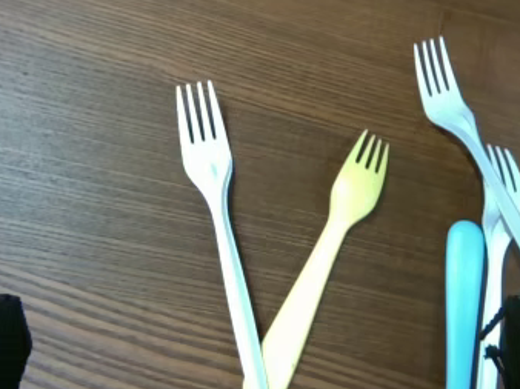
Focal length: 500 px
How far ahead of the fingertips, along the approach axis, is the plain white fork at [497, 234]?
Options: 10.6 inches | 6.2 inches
6.2 inches
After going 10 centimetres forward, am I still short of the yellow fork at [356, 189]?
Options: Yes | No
Yes
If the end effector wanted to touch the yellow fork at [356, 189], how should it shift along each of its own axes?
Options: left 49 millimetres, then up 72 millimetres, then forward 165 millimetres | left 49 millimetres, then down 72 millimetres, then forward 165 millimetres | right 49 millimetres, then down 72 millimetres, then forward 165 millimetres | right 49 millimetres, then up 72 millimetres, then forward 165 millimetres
right 49 millimetres, then down 72 millimetres, then forward 165 millimetres
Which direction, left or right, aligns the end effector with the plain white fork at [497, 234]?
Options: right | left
right
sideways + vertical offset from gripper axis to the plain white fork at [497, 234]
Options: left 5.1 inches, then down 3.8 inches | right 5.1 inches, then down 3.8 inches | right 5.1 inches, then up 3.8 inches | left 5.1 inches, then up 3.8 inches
right 5.1 inches, then down 3.8 inches
